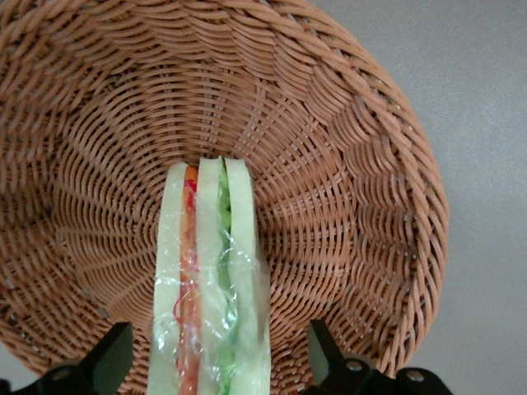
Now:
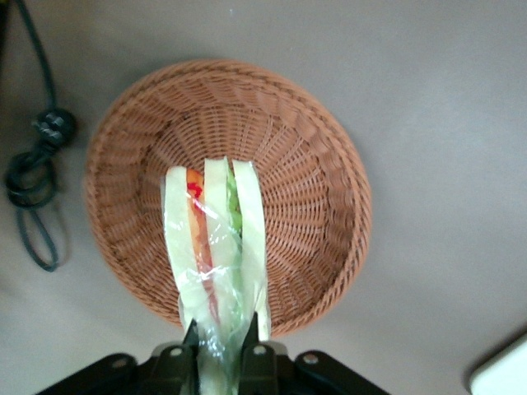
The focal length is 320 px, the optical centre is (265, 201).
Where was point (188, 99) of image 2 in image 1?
[114, 50]
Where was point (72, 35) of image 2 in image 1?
out of view
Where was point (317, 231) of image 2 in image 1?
[338, 273]
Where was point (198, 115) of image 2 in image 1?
[136, 80]
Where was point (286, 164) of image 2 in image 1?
[288, 163]
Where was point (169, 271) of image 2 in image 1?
[103, 329]
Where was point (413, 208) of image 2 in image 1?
[495, 235]
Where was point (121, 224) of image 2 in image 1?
[15, 262]
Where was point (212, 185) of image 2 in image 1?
moved
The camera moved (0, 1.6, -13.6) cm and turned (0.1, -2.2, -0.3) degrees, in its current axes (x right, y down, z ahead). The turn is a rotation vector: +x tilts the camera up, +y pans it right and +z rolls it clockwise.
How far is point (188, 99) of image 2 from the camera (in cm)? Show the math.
Same point in image 1: (114, 50)
Lens distortion: small
Corrected for the turn = (114, 50) rotated by (-0.1, 2.2, 0.3) degrees = (130, 53)
Disparity in x = 130 − 188 = -58 px
Pixels from centre = 130 − 265 = -135 px
Depth = (focal length × move right − pixels from centre × move ahead) / disparity = (320 × 0 − (-135) × (-13.6)) / (-58) = (0 − 1836) / (-58) = -1836 / (-58) = 31.7 cm
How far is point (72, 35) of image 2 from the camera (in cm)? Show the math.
Same point in image 1: out of view, so can't triangulate
Estimated depth ≈ 33.8 cm
